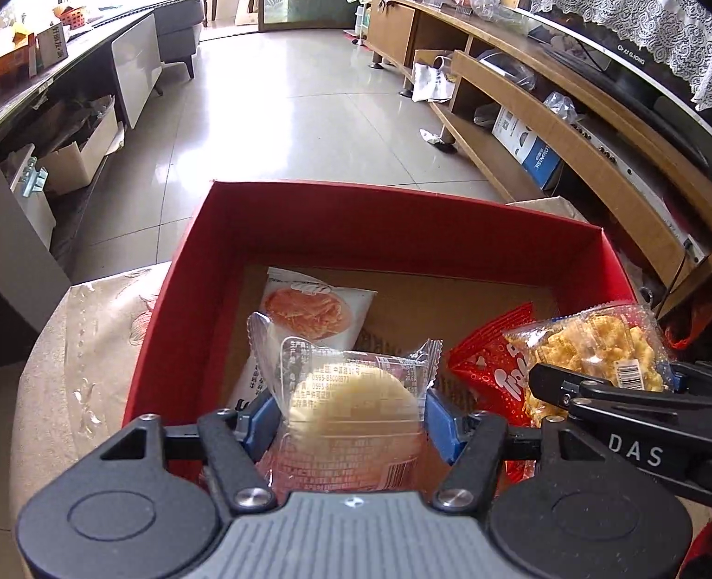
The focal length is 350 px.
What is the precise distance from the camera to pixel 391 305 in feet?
0.76

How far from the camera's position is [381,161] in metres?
0.83

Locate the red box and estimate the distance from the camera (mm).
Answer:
[331, 210], 208 mm

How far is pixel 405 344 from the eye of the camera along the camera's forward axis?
21.5 centimetres

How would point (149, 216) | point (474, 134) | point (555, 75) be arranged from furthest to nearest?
point (474, 134) → point (149, 216) → point (555, 75)

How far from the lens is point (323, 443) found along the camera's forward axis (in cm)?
10.9

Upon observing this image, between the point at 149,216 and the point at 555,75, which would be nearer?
the point at 555,75

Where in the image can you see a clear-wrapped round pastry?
(350,401)

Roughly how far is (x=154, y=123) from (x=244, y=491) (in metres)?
1.23

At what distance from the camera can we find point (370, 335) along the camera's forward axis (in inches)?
8.47

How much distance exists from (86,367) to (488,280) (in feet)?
0.99

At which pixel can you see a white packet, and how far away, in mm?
(314, 308), 197 mm

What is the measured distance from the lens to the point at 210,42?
165.6 cm

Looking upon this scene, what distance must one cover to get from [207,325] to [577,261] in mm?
266

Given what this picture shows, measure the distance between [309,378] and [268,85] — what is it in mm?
1322

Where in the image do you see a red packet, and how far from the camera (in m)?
[495, 368], 0.183 m

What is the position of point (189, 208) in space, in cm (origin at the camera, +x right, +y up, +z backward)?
(-35.6, 17.8, -66.6)

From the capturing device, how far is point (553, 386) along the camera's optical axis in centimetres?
13.7

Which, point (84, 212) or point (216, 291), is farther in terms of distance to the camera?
point (84, 212)

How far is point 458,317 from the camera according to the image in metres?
0.23

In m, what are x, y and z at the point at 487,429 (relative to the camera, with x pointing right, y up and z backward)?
(0.038, -0.039, -0.087)
